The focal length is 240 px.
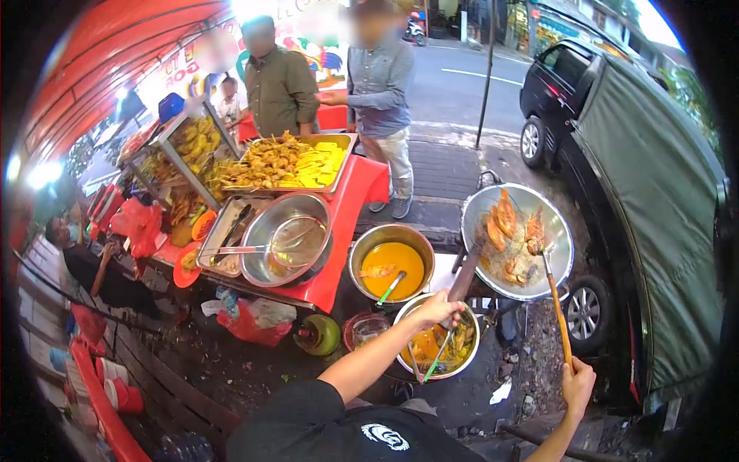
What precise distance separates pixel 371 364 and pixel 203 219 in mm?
932

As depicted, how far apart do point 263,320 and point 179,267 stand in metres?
0.467

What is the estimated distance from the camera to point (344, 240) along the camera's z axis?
2.802ft

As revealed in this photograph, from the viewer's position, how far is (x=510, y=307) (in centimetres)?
133.1

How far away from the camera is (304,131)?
122.2 cm

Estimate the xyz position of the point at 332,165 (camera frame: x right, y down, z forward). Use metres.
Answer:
(-0.156, -0.281, 0.879)

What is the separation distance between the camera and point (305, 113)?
3.820ft

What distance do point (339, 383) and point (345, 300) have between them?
3.696 ft

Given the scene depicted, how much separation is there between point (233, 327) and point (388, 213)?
140.5 cm

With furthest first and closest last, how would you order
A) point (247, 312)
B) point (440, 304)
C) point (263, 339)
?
1. point (263, 339)
2. point (247, 312)
3. point (440, 304)

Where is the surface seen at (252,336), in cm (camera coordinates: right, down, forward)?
(-61.8, 50.4, 102.3)

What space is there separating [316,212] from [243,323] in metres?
0.695

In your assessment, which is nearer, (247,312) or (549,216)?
(549,216)

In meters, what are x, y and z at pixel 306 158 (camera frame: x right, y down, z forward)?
(-0.254, -0.308, 0.849)

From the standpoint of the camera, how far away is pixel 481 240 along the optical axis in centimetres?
80.2

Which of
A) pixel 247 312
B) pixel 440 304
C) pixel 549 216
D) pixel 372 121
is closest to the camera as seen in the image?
pixel 440 304

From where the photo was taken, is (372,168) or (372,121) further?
(372,121)

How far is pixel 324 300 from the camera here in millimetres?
739

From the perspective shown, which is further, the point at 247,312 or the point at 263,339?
the point at 263,339

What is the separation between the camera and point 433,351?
0.853m

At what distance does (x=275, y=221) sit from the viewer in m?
0.747

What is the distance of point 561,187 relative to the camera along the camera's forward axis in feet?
6.100

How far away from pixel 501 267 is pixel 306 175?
823mm
